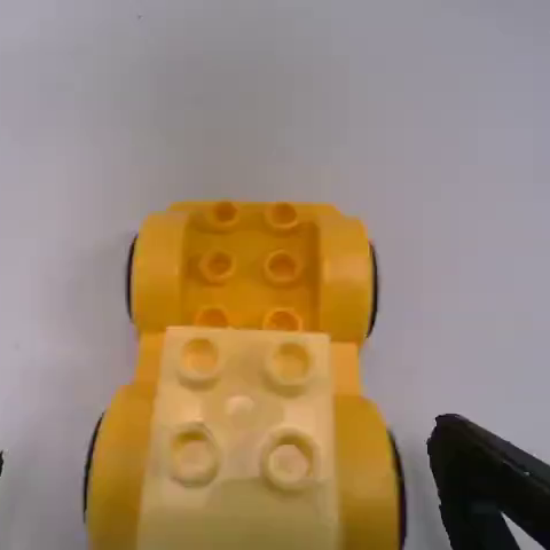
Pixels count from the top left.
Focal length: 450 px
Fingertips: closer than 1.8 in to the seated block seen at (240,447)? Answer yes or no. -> yes
